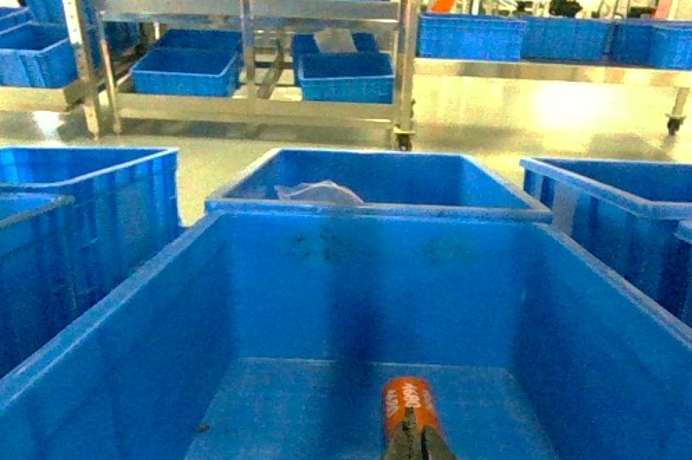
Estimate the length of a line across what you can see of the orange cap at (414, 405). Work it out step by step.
Actual span ≈ 3.4 cm
Opposite edges: (384, 408), (432, 404)
Apparent span = √((432 - 384)² + (408 - 404)²) = 48 px
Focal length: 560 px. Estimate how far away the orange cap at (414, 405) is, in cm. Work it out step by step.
Depth = focal length · actual span / apparent span = 560 · 3.4 / 48 = 39.7 cm
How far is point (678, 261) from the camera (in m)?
0.562
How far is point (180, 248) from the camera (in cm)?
41.0
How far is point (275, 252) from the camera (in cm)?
54.1
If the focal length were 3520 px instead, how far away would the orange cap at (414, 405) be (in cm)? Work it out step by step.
Depth = focal length · actual span / apparent span = 3520 · 3.4 / 48 = 249.3 cm
